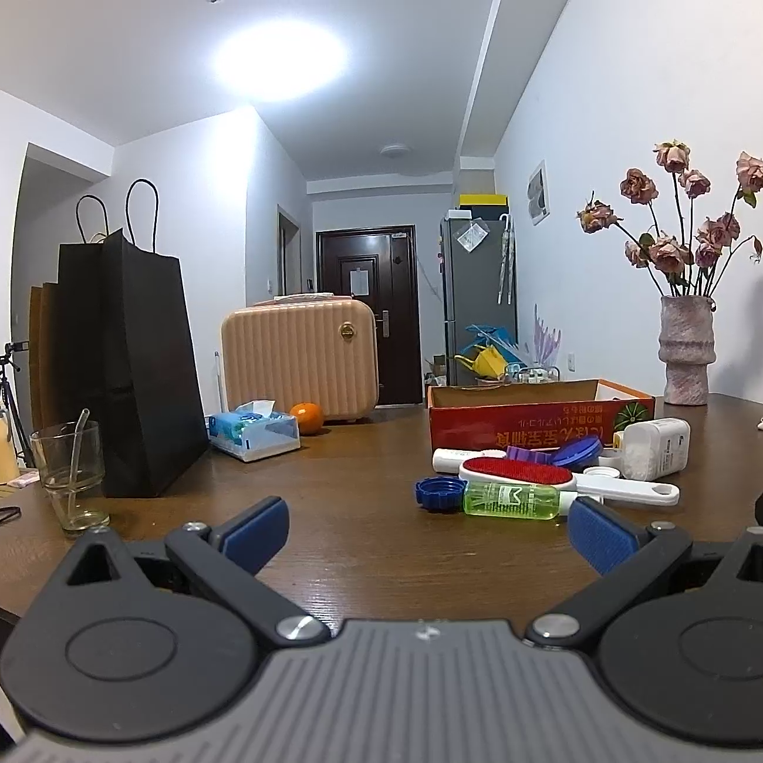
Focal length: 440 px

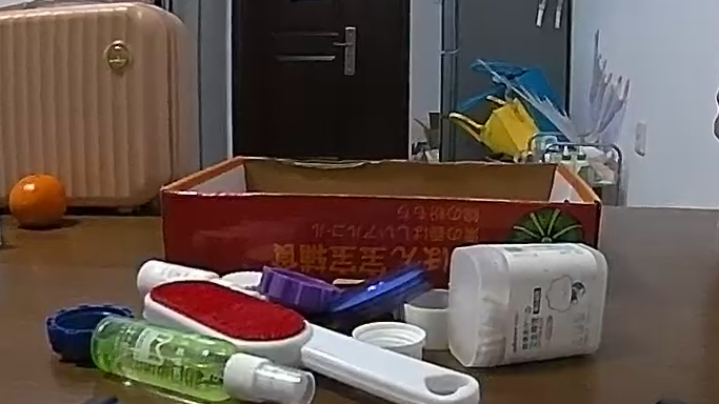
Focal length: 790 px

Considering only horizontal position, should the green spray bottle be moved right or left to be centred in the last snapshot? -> right
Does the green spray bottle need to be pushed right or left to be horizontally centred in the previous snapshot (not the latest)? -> left
